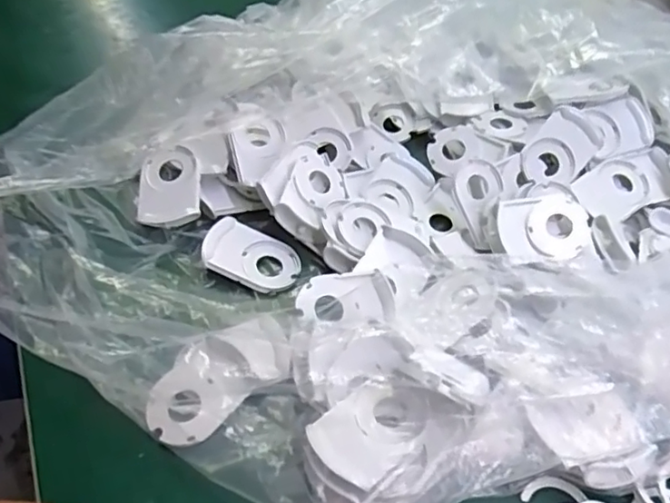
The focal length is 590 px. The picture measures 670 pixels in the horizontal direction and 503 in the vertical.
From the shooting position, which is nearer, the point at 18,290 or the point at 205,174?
the point at 18,290

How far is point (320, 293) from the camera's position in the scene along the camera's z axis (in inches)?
18.60

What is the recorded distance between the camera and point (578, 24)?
58.9 cm

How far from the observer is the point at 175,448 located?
1.330 feet

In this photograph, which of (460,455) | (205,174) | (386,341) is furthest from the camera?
(205,174)

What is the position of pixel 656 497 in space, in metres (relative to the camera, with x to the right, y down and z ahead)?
(0.222, 0.169, 0.407)

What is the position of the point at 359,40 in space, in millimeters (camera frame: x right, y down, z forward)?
(25, -215, 601)

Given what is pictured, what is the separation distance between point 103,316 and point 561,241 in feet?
1.26

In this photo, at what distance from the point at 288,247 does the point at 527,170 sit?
25.0 centimetres

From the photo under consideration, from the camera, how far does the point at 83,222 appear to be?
0.50 m

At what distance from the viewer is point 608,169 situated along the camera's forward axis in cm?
58.8

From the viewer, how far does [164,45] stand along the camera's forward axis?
1.669 feet

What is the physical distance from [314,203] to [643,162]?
336 mm

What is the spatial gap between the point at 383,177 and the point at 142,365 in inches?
11.78

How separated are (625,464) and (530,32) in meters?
0.44

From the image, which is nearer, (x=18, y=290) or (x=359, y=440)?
(x=359, y=440)

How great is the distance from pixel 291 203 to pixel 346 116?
14.0 centimetres

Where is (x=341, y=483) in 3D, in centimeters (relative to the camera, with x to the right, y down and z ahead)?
(0.4, 14.5, 36.9)

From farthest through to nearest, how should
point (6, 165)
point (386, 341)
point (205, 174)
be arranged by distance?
point (205, 174) → point (6, 165) → point (386, 341)

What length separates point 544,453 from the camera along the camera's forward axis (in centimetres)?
38.0

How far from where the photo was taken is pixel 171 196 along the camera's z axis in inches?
21.40

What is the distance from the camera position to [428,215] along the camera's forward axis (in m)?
0.58

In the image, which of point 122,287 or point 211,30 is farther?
point 211,30
